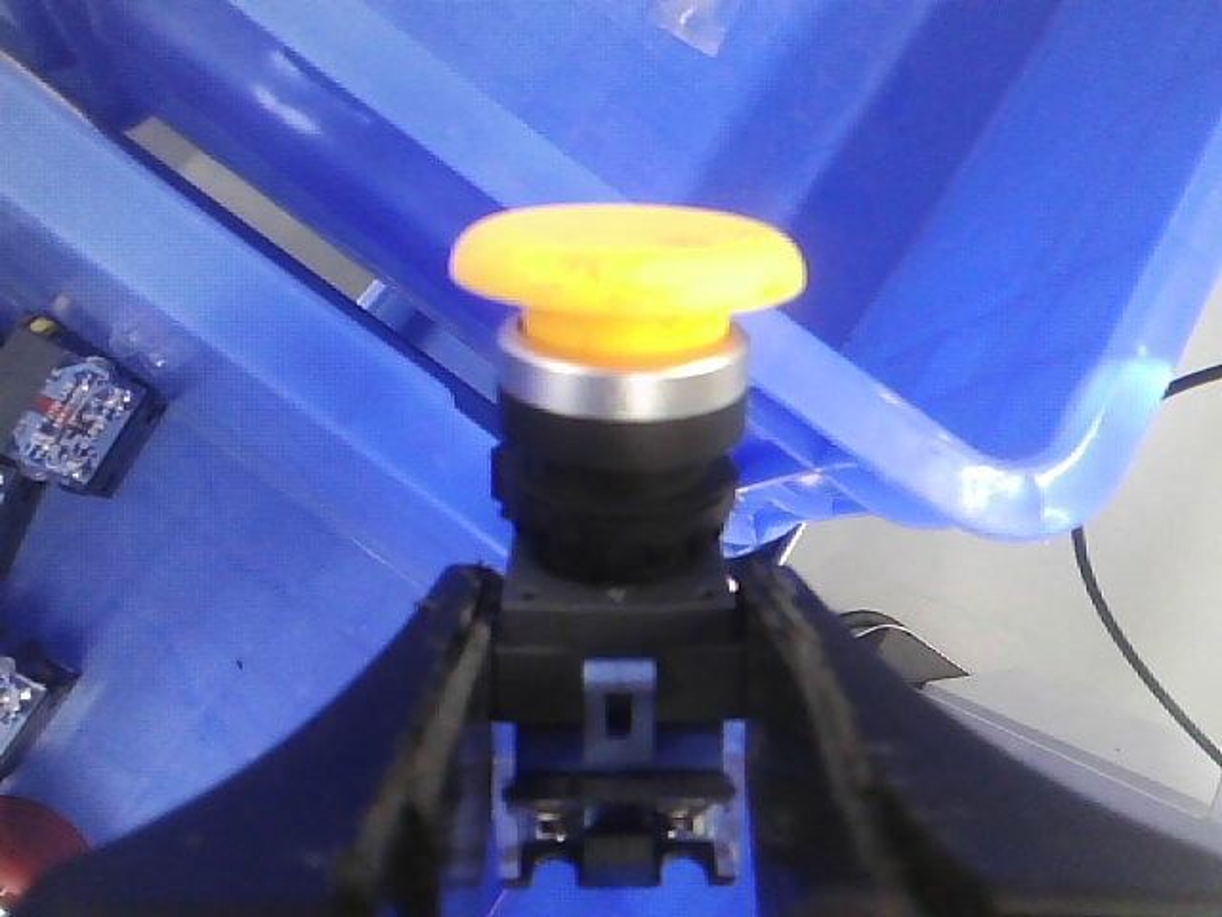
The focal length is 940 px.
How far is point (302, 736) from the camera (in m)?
0.08
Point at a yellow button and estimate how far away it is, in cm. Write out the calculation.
Pixel: (621, 285)
Endpoints: (463, 285), (802, 285)
Span in pixels = 802 - 463 = 339 px
True span: about 3.8 cm
Distance = focal length * true span / span in pixels = 940 * 3.8 / 339 = 10.5 cm
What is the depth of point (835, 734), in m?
0.08
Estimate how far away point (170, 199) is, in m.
0.15
